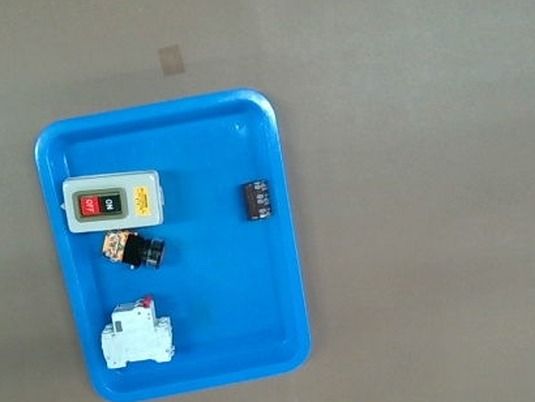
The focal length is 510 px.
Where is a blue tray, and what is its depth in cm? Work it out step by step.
Position in the image: (229, 282)
Edges: (149, 106), (203, 388)
Span in pixels = sqrt((203 - 149)^2 + (388 - 106)^2) = 287 px
True span: about 33.1 cm
Depth = focal length * true span / span in pixels = 510 * 33.1 / 287 = 58.8 cm
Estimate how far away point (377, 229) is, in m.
0.614
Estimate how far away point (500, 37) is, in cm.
57.9
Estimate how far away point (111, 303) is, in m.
0.609
